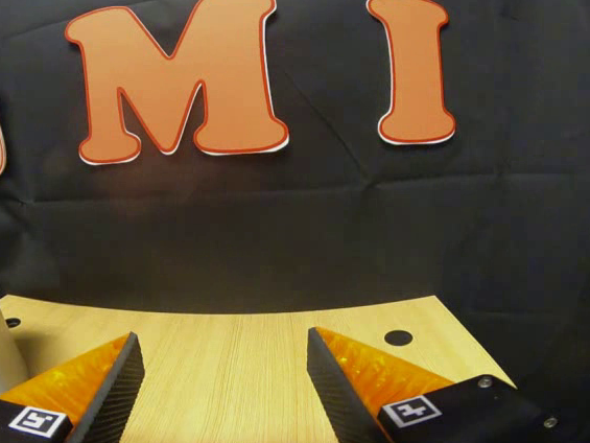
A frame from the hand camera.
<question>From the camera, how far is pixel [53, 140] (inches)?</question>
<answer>roughly 17.8 in</answer>
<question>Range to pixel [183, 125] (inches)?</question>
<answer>roughly 18.2 in</answer>
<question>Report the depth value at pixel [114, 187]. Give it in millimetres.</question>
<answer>roughly 504 mm</answer>
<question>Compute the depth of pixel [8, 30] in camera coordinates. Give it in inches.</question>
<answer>roughly 14.0 in</answer>
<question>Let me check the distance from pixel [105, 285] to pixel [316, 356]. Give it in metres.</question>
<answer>roughly 0.618 m</answer>
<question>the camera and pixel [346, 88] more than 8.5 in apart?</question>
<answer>yes</answer>
